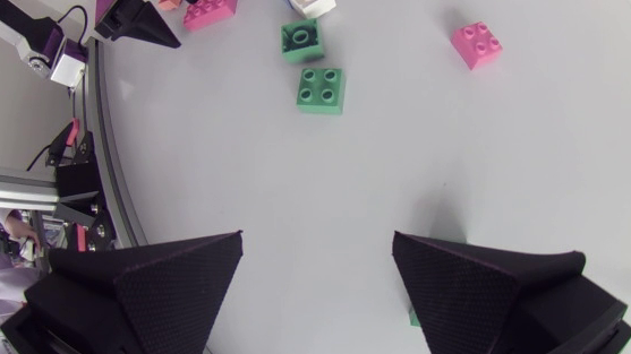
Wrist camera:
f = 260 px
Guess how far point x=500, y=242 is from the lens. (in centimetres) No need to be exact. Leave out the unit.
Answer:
15
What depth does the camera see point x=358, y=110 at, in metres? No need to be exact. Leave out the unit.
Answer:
0.19
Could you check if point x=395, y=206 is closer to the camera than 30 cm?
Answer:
yes
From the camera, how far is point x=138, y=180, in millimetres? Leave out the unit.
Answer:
249
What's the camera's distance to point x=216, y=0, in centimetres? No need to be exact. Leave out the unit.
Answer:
22
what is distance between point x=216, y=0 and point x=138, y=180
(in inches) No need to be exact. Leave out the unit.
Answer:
9
